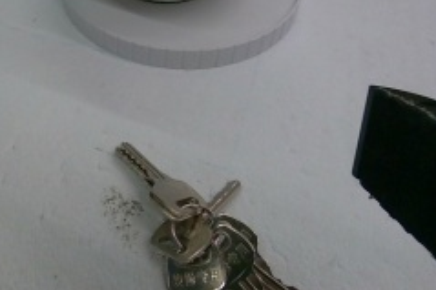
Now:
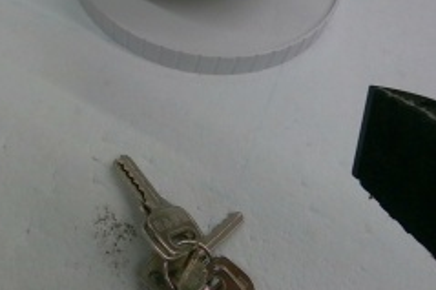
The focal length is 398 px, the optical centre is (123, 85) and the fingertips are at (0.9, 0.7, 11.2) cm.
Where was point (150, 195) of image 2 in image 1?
[152, 172]
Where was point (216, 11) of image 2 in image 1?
[194, 14]
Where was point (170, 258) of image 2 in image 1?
[176, 219]
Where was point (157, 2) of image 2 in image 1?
[142, 13]
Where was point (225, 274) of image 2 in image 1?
[228, 230]
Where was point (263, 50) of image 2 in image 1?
[240, 40]
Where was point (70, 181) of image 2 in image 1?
[77, 170]
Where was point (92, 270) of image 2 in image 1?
[105, 245]
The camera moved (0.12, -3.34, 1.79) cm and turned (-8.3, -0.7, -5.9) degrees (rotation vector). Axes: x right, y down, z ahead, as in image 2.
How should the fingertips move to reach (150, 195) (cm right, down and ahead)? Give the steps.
In image 1: (152, 172)
Lens distortion: small
Corrected for the turn = (152, 172) rotated by (8.3, 0.7, 5.9) degrees = (150, 116)
Parallax in y = 116 − 195 = -79 px
Pixels from centre = 116 − 85 = 31 px
Depth = (focal length × move down − pixels from centre × move ahead) / parallax = (398 × (-3.34) − 31 × 1.79) / (-79) = (-1329.32 − 55.49) / (-79) = -1384.81 / (-79) = 17.5 cm
Right of the camera = (x − centre x) × depth / focal length = (150 − 123) × 17.5 / 398 = 1.2 cm
Down from the camera = (y − centre y) × depth / focal length = (195 − 85) × 17.5 / 398 = 4.8 cm
From the fingertips = (right, down, depth) − fingertips = (1.2, 4.8, 17.5) − (0.9, 0.7, 11.2) = (0.3, 4.1, 6.3) cm
If I closed now, would that point be between the fingertips? no
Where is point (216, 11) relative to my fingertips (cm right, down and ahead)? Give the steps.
In image 1: (194, 14)
Lens distortion: small
Corrected for the turn = (194, 14) rotated by (8.3, 0.7, 5.9) degrees = (212, -39)
Parallax in y = -39 − 11 = -50 px
Pixels from centre = -39 − 85 = -124 px
Depth = (focal length × move down − pixels from centre × move ahead) / parallax = (398 × (-3.34) − (-124) × 1.79) / (-50) = (-1329.32 − (-221.96)) / (-50) = -1107.36 / (-50) = 22.1 cm
Right of the camera = (x − centre x) × depth / focal length = (216 − 123) × 22.1 / 398 = 5.2 cm
Down from the camera = (y − centre y) × depth / focal length = (11 − 85) × 22.1 / 398 = -4.1 cm
From the fingertips = (right, down, depth) − fingertips = (5.2, -4.1, 22.1) − (0.9, 0.7, 11.2) = (4.3, -4.8, 10.9) cm
If I closed now, would that point be between the fingertips? no
